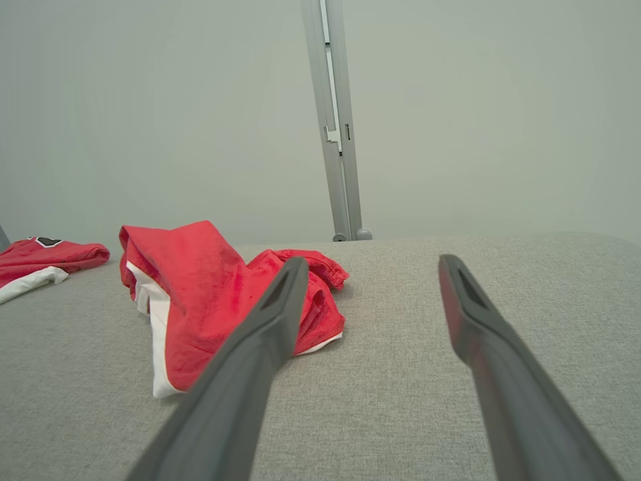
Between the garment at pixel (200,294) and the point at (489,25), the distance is 71 centimeters.
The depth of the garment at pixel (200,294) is 28 centimeters.
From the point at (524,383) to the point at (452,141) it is 74 centimeters.
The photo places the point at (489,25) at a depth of 61 centimeters.
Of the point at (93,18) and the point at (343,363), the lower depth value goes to the point at (343,363).
